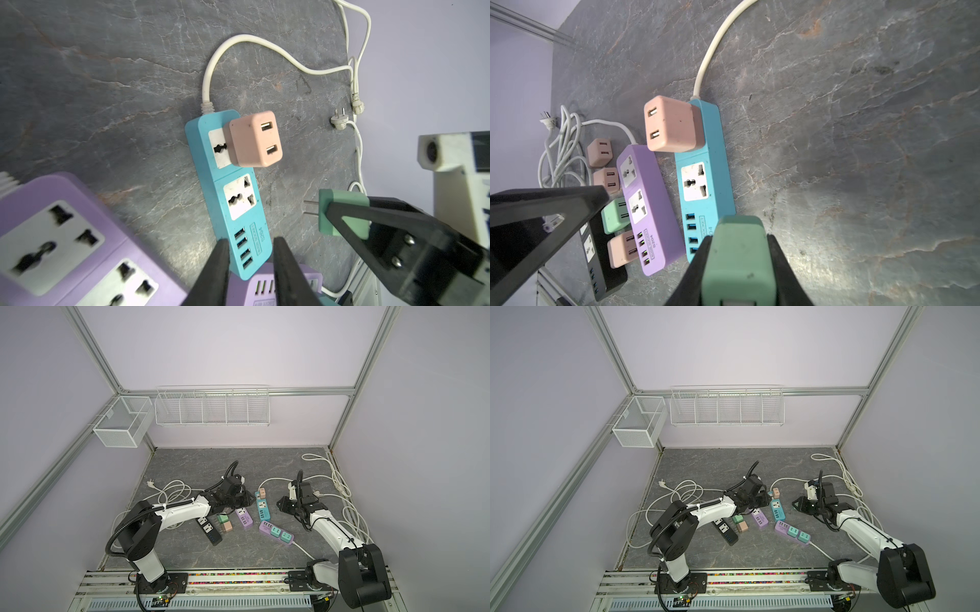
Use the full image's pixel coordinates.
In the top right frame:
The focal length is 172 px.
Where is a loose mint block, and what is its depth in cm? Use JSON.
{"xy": [614, 214], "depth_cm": 26.8}
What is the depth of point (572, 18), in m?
0.484
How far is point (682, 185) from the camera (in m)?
0.185
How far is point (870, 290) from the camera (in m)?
0.125
